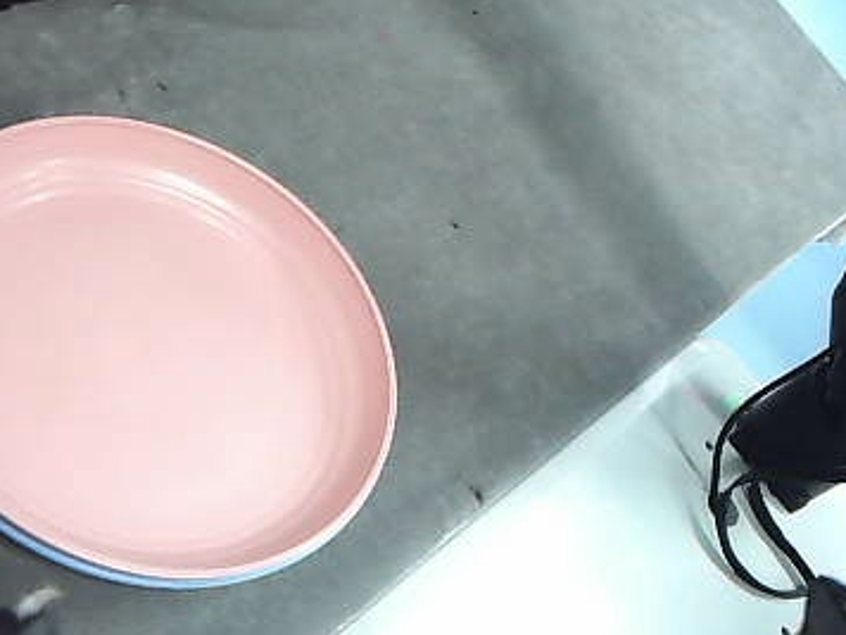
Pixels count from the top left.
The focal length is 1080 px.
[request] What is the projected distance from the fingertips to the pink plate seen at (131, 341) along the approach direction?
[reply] approx. 12.2 inches
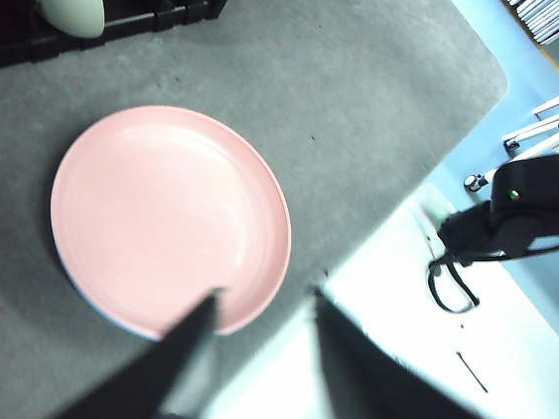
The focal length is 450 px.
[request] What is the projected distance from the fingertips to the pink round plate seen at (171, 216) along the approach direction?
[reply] approx. 10.0 inches
